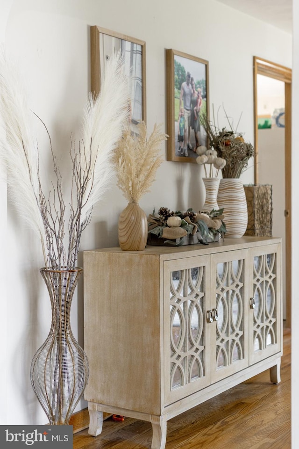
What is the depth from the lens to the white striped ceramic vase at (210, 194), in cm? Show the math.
Edge pixels: (210, 177), (210, 211)
Actual size across the view ≈ 20.7 cm
Size in pixels = 211 - 177 = 34 px
Focal length ≈ 540 px
Distance = focal length × actual size / size in pixels = 540 × 20.7 / 34 = 328.8 cm
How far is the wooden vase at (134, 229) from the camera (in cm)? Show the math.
Edge pixels: (132, 202), (132, 251)
Actual size across the view ≈ 22.6 cm
Size in pixels = 251 - 202 = 49 px
Distance = focal length × actual size / size in pixels = 540 × 22.6 / 49 = 249.1 cm
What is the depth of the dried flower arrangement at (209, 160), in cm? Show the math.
Edge pixels: (210, 148), (210, 178)
Actual size across the view ≈ 18.0 cm
Size in pixels = 178 - 148 = 30 px
Distance = focal length × actual size / size in pixels = 540 × 18.0 / 30 = 324.0 cm
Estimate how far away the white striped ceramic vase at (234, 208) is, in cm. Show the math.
Edge pixels: (228, 178), (236, 238)
Actual size across the view ≈ 36.6 cm
Size in pixels = √((236 - 228)² + (238 - 178)²) = 61 px
Distance = focal length × actual size / size in pixels = 540 × 36.6 / 61 = 324.0 cm
